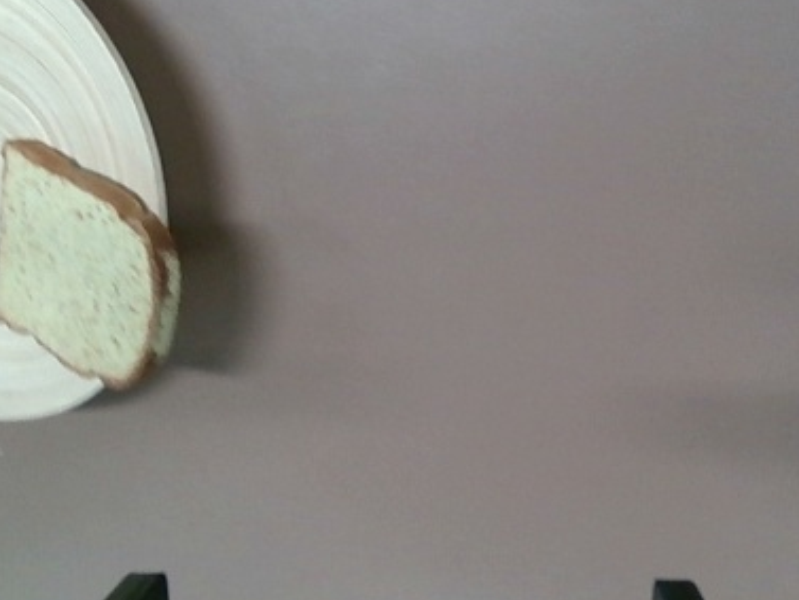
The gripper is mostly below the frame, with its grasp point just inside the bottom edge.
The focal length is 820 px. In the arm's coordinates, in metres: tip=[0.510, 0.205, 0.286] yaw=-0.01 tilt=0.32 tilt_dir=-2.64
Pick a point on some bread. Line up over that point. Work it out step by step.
Bread: pixel (87, 261)
Going straight down, the gripper lands at: (598, 269)
Offset right in the picture ~ -0.276 m
Offset up in the picture ~ 0.001 m
Picture right, in the arm's axes = (cos(yaw), sin(yaw)) = (cos(-0.01), sin(-0.01)) = (1.000, -0.010)
Picture up, in the arm's axes = (-sin(yaw), cos(yaw)) = (0.010, 1.000)
Move = offset right * picture right + offset up * picture up = -0.276 * (1.000, -0.010) + 0.001 * (0.010, 1.000) = (-0.276, 0.004) m
Target = tip + move = (0.510, 0.205) + (-0.276, 0.004) = (0.234, 0.209) m
Distance to move = sqrt((-0.276)**2 + 0.004**2) = 0.276 m
Already lined up (within 0.02 m)? 0.276 >= 0.02, so no
